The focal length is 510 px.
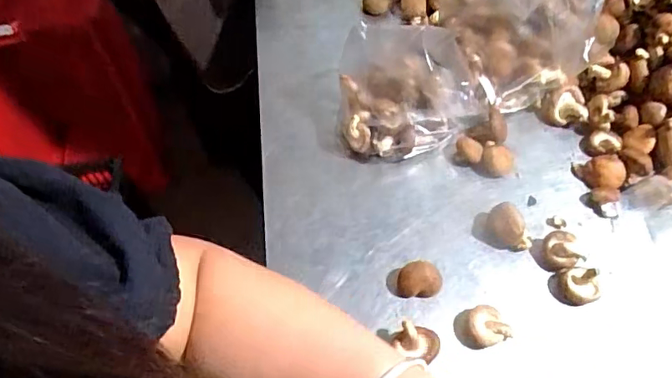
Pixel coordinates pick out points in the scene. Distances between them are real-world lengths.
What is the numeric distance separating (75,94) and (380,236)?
1070mm

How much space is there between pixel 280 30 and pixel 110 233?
0.714m

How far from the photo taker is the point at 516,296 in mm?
592

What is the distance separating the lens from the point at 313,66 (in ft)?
2.720

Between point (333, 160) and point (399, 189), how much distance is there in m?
0.103

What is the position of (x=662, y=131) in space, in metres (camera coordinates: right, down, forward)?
(0.406, -0.071, 0.639)

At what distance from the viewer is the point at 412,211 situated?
65.0cm

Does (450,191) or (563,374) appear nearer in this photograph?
(563,374)

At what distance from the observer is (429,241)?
626 millimetres

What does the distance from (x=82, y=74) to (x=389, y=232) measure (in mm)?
1021

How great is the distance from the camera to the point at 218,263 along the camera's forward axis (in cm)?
34.4

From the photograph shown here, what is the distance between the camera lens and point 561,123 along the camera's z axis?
0.705m

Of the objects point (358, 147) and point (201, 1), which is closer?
point (358, 147)

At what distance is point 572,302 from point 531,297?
4.4 centimetres

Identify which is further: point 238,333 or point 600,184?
point 600,184

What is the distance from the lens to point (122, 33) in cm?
114.5

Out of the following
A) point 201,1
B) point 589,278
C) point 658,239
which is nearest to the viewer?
point 589,278

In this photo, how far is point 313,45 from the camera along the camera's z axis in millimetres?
841

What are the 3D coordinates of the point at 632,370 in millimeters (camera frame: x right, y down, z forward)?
(322, 197, 558)

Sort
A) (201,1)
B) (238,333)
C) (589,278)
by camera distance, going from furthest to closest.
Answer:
(201,1) > (589,278) > (238,333)

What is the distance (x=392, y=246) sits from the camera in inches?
24.38

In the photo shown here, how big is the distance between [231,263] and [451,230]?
0.357m

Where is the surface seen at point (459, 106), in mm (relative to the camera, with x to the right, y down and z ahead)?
(159, -106, 663)
